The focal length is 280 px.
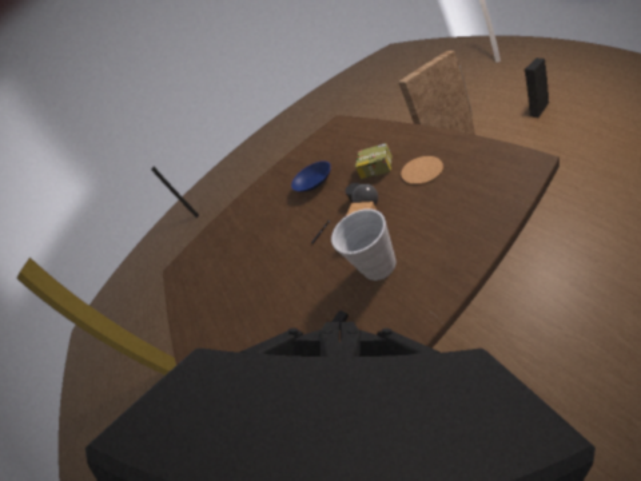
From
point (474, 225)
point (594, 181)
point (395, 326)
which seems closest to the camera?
point (395, 326)

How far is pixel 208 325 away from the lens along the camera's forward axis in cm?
62.7

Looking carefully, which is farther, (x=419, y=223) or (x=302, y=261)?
(x=302, y=261)

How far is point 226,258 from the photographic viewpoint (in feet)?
2.54

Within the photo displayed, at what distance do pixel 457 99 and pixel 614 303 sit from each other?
146.3 centimetres

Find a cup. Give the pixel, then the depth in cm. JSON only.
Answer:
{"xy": [362, 235], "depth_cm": 49.3}

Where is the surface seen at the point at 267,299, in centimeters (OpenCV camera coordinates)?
(-11.2, 12.4, 58.3)

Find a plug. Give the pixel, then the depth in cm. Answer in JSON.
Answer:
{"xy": [341, 317], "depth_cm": 45.1}

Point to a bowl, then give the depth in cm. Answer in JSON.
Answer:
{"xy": [311, 177], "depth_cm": 81.8}

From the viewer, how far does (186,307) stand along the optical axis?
2.376ft

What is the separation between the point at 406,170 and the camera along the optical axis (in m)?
0.62

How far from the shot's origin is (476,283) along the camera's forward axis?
1.241 feet

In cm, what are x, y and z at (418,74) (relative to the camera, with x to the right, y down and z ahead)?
(51.0, -89.6, 128.1)

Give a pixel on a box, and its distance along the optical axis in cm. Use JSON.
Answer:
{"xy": [374, 161], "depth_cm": 64.6}

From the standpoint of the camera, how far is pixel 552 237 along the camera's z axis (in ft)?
3.46

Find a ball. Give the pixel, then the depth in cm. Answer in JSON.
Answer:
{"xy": [365, 194], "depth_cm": 56.6}

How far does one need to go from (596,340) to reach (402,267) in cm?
101.4

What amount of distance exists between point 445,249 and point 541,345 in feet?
2.79

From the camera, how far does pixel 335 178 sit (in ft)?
2.48

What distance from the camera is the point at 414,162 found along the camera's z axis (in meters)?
0.63

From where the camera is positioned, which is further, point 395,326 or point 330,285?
point 330,285

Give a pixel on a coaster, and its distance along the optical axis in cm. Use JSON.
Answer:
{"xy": [422, 170], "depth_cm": 59.7}

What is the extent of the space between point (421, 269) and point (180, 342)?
60.0 centimetres
